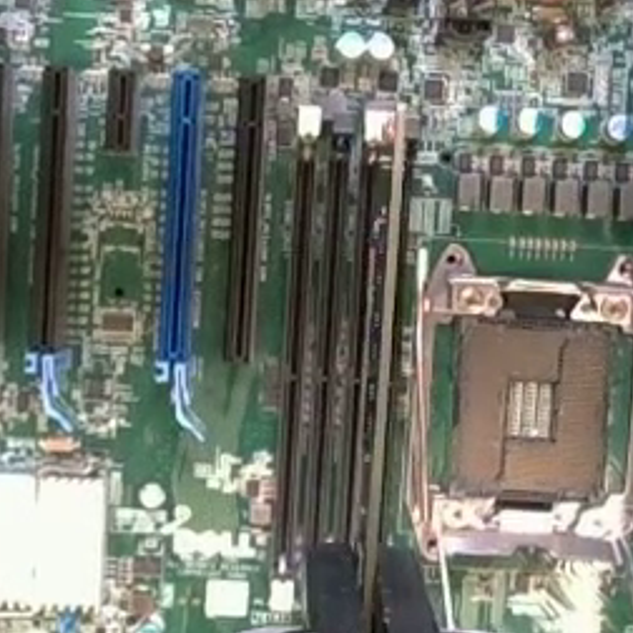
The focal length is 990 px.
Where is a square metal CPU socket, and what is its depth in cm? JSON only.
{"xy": [536, 383], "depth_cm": 31.8}
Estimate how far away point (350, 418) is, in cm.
31.7
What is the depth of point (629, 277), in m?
0.318
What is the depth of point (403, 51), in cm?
31.4
